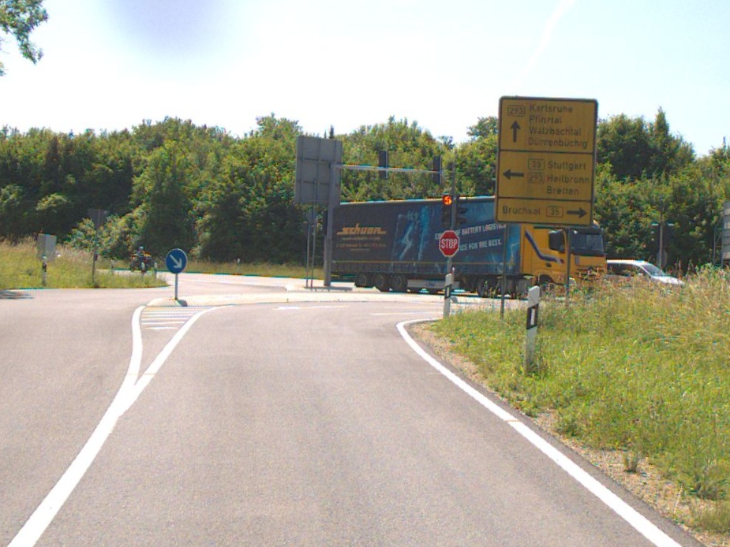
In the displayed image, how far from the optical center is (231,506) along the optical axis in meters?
7.18

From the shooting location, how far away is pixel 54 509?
7129mm

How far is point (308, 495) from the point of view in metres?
7.53

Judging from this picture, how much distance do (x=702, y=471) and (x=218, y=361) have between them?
8373 millimetres

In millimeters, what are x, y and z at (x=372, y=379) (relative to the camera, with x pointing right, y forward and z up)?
(77, 14020, -1111)

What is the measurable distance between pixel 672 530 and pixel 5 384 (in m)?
8.32

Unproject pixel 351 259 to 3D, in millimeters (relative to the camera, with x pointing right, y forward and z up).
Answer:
(-617, 61183, 651)

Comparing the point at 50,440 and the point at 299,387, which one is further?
the point at 299,387

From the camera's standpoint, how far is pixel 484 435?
9955 millimetres

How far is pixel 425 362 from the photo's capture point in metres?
16.1

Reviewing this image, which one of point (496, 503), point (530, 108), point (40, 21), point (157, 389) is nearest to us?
point (496, 503)

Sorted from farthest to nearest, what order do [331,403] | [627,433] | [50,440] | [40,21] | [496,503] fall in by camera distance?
[40,21], [331,403], [627,433], [50,440], [496,503]

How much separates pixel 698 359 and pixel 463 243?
3981 centimetres

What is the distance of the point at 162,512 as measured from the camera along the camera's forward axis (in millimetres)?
7020

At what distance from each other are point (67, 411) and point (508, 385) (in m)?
4.98

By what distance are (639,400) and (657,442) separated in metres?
0.93

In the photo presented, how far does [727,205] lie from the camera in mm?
74703

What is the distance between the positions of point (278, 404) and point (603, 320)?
11474 millimetres

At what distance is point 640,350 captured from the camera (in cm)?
1759

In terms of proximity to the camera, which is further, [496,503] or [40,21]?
[40,21]

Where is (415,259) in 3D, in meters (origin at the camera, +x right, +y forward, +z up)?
(2.30, 57.51, 0.59)

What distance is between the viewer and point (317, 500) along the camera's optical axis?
7467 millimetres

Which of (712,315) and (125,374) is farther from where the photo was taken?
(712,315)
